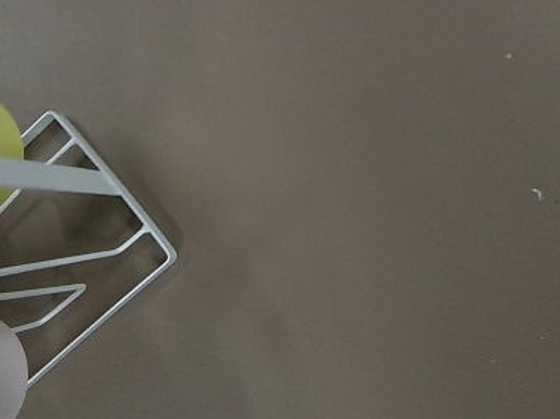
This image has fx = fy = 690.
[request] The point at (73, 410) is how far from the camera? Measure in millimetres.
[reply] Close to 464mm.
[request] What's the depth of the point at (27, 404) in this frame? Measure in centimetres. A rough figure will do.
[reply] 47cm or so.
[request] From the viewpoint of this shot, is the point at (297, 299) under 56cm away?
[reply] Yes.
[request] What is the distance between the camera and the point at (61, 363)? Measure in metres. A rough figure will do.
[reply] 0.47m from the camera.
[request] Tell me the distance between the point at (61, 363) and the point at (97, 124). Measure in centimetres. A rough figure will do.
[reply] I'd say 16cm.
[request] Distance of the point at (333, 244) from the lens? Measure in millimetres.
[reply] 438mm.
